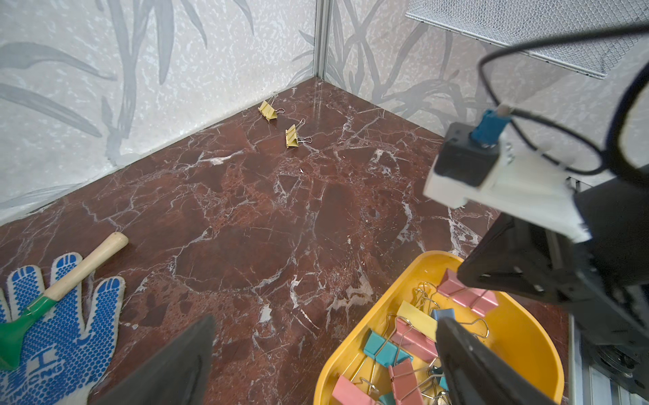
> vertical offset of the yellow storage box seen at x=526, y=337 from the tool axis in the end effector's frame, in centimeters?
15.7 centimetres down
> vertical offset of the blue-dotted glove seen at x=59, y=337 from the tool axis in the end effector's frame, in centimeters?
14.7 centimetres down
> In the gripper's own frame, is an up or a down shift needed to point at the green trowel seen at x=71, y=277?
down
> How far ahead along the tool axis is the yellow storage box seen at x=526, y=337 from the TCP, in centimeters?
approximately 10.1 centimetres
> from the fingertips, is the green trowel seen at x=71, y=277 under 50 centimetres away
yes
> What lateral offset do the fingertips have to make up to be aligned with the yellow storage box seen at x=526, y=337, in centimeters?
22.9 centimetres right
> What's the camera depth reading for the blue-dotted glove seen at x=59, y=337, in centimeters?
approximately 24.7 centimetres
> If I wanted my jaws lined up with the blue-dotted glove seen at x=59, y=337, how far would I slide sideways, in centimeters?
28.6 centimetres left
